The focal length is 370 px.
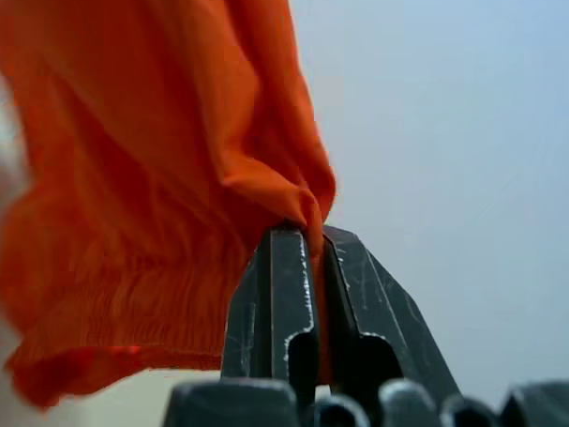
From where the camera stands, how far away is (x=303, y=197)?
0.083 metres

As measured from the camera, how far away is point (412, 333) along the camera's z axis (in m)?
0.062

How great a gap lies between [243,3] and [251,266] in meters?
0.061

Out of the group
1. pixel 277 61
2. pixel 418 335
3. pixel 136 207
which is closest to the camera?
pixel 418 335

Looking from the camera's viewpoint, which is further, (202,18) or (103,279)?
(103,279)

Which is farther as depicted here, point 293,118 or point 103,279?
point 103,279

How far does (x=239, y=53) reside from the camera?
3.43 inches

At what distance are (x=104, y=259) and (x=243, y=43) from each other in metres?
0.098

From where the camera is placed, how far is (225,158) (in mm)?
86

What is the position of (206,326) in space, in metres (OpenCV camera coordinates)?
(-0.022, 0.032, 0.106)

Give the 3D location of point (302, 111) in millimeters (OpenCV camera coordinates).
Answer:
(4, -25, 89)

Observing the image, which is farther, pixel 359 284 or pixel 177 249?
pixel 177 249

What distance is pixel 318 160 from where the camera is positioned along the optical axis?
9.0 centimetres

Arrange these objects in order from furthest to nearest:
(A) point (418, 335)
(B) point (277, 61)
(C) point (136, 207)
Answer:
(C) point (136, 207) > (B) point (277, 61) > (A) point (418, 335)

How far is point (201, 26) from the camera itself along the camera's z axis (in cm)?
8.3

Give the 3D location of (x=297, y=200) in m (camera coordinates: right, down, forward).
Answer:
(0.003, -0.003, 0.082)

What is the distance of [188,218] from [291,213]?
0.144ft

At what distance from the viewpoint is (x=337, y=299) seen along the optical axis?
0.069 m

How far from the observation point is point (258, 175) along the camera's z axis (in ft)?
0.280

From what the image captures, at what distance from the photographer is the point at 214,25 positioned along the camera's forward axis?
84 millimetres

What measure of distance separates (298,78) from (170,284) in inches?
2.95

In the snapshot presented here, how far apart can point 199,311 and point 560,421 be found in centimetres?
8.6
